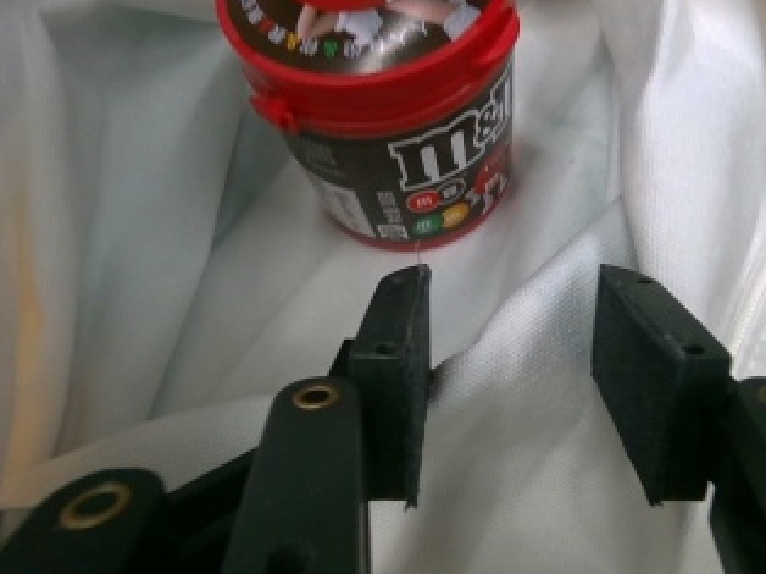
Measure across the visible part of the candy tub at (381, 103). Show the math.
Actual size ≈ 5.8 cm
Edges: (267, 118), (508, 118)
Apparent size = 508 - 267 = 241 px
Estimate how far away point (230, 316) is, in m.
0.157
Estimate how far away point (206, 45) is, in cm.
15.6
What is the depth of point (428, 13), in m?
0.103
